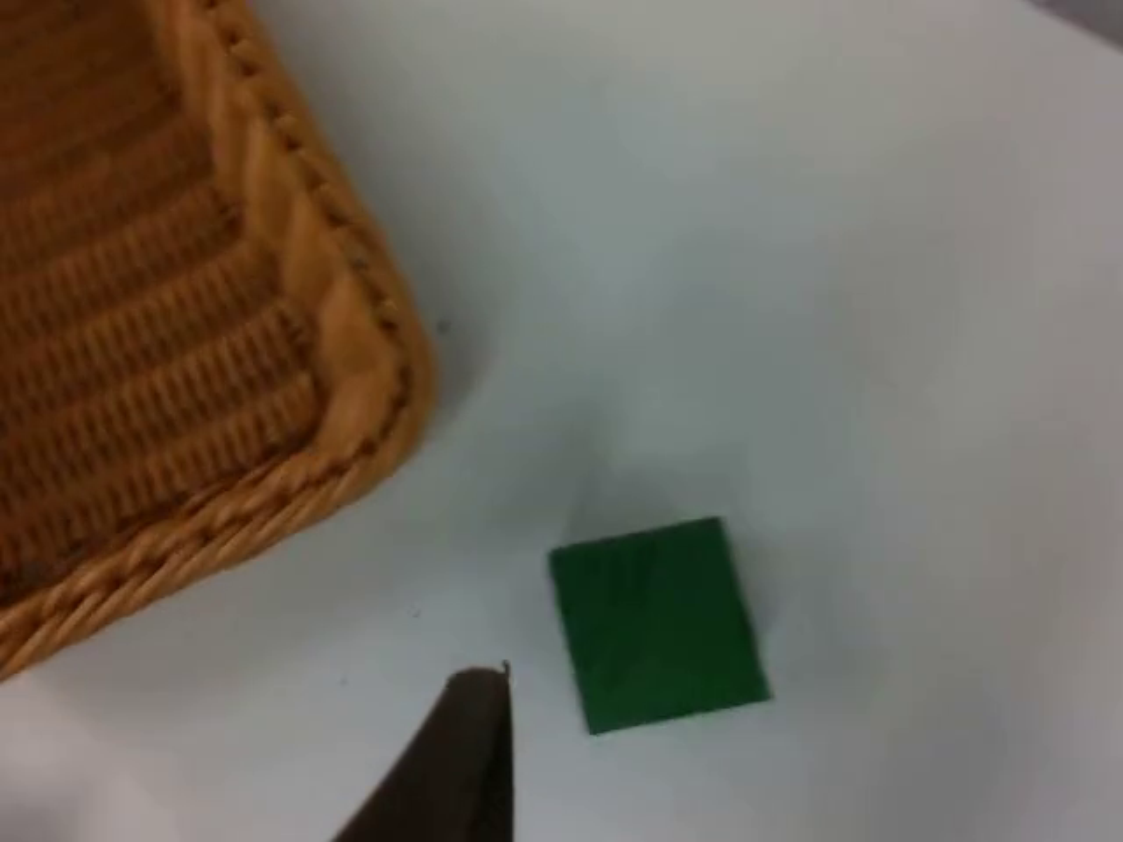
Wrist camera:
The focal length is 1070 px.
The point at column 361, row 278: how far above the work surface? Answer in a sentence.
Relative to the work surface, the height of the point at column 361, row 278 is 6.4 cm.
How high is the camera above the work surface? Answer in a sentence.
The camera is 32.9 cm above the work surface.
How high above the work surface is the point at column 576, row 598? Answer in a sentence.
Measured up from the work surface, the point at column 576, row 598 is at 4.9 cm.
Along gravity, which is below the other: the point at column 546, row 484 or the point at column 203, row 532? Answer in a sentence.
The one that's lower is the point at column 546, row 484.
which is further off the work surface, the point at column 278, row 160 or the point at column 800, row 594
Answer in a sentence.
The one that's higher is the point at column 278, row 160.
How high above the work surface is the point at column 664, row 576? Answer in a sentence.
The point at column 664, row 576 is 4.9 cm above the work surface.
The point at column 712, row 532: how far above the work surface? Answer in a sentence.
Relative to the work surface, the height of the point at column 712, row 532 is 4.9 cm.
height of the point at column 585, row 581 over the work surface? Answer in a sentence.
Relative to the work surface, the height of the point at column 585, row 581 is 4.9 cm.
